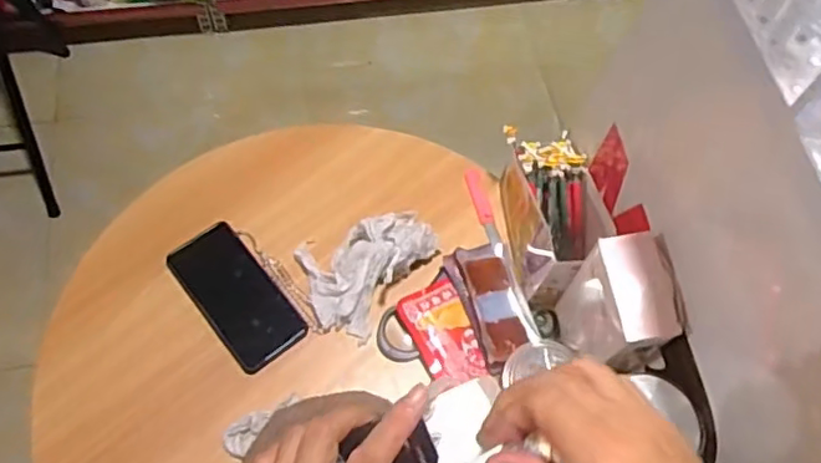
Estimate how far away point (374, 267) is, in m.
0.73
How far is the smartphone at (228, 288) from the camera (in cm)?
76.0
